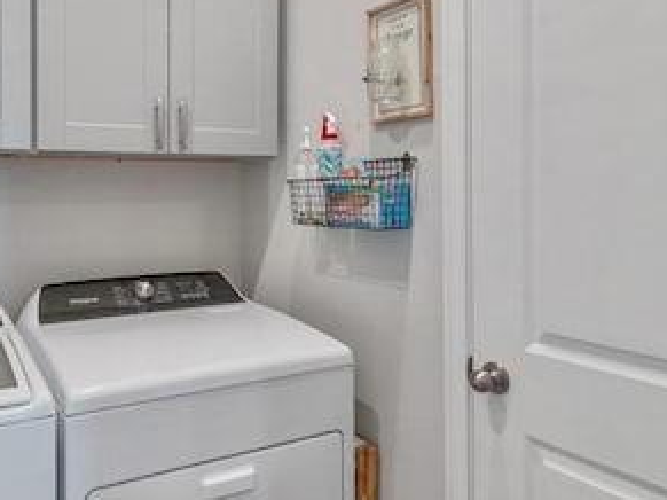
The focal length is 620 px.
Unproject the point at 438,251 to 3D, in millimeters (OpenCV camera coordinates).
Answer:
(240, -6, 1571)

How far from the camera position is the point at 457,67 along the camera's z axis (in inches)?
55.9

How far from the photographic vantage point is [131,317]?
1.81m

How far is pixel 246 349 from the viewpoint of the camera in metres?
1.56

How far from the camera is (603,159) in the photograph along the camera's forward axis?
1183mm

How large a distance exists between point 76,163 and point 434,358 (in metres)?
1.29

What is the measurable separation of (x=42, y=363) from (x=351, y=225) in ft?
2.81

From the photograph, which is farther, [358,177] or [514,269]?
[358,177]

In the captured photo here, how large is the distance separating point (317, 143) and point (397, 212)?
0.45 metres

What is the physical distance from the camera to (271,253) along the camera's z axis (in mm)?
2202

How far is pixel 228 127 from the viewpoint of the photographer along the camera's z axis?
6.38 ft

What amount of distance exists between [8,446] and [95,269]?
0.97 m

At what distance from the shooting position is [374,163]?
165 cm

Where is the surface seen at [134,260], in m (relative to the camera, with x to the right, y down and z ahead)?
(-0.72, 0.03, 2.13)

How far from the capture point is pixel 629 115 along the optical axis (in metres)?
1.14

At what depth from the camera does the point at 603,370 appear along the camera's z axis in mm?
1224

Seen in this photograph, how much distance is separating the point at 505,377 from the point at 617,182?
0.46 meters

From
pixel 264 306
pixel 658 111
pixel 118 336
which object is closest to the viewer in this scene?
pixel 658 111

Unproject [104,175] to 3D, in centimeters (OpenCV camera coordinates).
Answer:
(-80, -26, 204)

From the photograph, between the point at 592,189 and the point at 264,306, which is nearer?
the point at 592,189

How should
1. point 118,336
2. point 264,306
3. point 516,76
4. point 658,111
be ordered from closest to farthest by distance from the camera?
point 658,111 < point 516,76 < point 118,336 < point 264,306

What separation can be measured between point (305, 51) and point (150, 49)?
504 mm

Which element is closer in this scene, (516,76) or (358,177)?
(516,76)
